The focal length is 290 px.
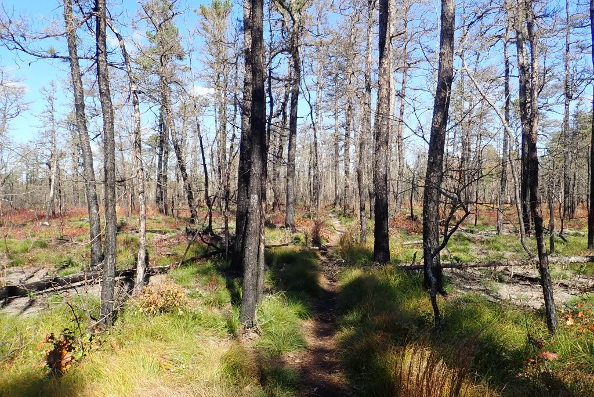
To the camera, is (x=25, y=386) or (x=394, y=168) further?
(x=394, y=168)

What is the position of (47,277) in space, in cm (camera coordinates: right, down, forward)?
(-632, 199, 736)

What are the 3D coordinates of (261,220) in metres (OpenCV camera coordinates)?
(-0.67, 0.42, 5.45)

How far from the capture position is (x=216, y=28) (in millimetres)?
17172

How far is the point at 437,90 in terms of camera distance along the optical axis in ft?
20.5

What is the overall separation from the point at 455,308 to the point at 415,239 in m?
8.81

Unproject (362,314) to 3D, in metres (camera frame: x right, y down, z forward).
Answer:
(1.19, 2.11, 5.26)

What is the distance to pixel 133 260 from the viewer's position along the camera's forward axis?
8.98 meters

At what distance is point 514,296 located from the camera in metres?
6.39

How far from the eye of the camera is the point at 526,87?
987cm

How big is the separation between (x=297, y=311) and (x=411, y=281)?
274cm

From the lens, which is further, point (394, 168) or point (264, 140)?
point (394, 168)

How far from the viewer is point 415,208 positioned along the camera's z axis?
31.0 metres

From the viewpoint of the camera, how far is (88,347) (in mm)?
3844

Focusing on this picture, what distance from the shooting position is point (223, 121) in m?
18.0

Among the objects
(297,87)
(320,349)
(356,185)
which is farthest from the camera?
(356,185)

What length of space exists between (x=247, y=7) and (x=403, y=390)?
8.92 metres

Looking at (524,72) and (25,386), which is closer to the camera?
(25,386)

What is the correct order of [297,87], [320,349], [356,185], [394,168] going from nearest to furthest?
[320,349], [297,87], [394,168], [356,185]

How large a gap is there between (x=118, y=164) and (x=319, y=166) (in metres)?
23.7

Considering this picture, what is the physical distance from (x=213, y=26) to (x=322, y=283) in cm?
1689

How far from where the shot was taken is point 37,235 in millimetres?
14055

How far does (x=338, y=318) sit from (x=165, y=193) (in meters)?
21.7
